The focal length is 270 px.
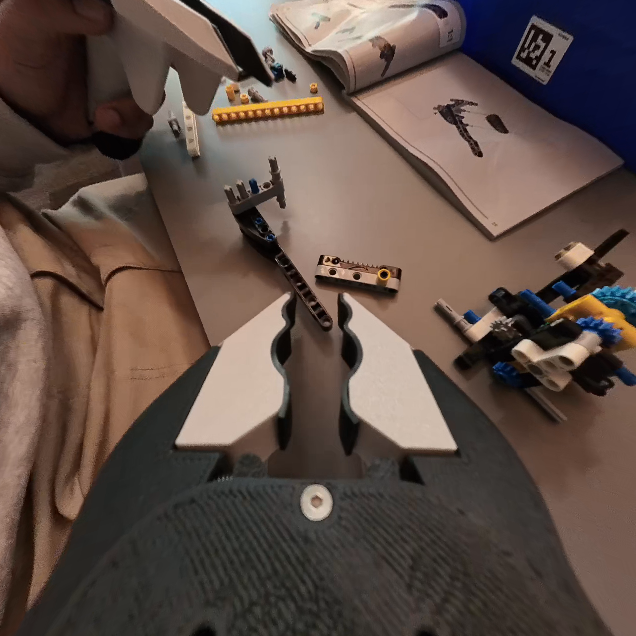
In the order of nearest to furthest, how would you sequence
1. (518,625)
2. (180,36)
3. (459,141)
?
1. (518,625)
2. (180,36)
3. (459,141)

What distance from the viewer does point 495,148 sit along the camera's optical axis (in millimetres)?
213

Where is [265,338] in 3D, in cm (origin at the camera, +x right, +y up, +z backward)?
(-1.9, -0.7, -9.8)

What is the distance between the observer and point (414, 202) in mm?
203

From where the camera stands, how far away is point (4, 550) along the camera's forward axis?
120mm

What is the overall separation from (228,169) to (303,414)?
0.680ft

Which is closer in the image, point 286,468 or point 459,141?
point 286,468

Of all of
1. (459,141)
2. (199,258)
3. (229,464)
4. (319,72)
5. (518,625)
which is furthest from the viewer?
(319,72)

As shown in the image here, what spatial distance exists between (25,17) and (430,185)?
0.260 meters

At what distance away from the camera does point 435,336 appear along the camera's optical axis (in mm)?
164

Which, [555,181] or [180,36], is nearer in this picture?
[180,36]

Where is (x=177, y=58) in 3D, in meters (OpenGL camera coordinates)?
(-0.095, 0.177, -0.182)

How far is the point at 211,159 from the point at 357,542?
275 millimetres

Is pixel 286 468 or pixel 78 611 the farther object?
pixel 286 468

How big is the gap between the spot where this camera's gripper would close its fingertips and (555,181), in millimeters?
201

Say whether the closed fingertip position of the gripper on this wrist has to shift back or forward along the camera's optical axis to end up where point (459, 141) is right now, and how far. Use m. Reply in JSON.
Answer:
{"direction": "forward", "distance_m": 0.065}

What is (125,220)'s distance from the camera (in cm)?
22.3

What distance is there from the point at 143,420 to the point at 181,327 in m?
0.128

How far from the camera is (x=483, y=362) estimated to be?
0.511 ft

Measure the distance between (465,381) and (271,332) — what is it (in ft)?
0.388

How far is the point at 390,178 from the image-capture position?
0.213m

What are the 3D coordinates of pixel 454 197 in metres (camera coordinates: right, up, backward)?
(0.101, 0.089, -0.198)

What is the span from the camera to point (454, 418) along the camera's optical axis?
0.229 ft

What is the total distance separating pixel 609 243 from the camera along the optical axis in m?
0.138

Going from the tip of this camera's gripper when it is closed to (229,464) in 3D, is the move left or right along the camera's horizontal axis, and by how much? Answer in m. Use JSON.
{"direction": "left", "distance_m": 0.021}

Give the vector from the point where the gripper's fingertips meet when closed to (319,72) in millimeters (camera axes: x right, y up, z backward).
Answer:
(2, 233, -117)

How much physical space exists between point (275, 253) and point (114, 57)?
16.1cm
